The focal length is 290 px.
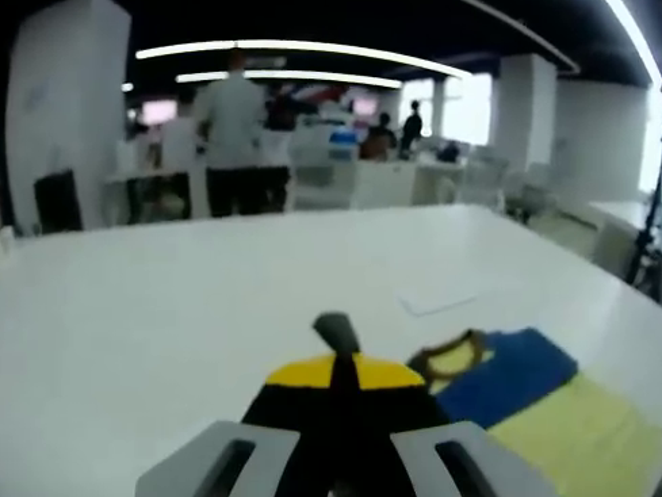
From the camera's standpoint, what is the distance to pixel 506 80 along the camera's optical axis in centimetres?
333.3

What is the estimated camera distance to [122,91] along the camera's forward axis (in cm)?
215.3

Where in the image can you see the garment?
(547, 412)

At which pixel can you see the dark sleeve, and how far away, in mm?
(336, 332), 123 mm

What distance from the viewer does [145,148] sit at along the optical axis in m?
1.935

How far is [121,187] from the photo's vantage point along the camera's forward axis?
2318 millimetres

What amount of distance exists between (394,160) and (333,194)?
84.0 centimetres

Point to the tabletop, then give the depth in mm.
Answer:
(140,324), 426 mm

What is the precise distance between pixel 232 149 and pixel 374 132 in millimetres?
2982

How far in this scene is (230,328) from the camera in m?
0.453

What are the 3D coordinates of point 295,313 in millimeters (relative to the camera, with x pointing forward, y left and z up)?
(505, 63, -116)

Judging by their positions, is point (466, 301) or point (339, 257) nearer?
point (466, 301)

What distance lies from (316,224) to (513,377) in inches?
28.28

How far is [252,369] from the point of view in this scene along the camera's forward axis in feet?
1.238

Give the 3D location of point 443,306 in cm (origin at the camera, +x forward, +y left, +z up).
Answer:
(52.7, -21.9, -11.6)

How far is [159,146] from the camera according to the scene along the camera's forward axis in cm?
190.5

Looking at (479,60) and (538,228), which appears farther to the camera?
(479,60)

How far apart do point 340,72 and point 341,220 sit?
5715mm

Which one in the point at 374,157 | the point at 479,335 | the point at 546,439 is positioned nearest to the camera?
the point at 546,439

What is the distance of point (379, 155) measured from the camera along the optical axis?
8.003ft
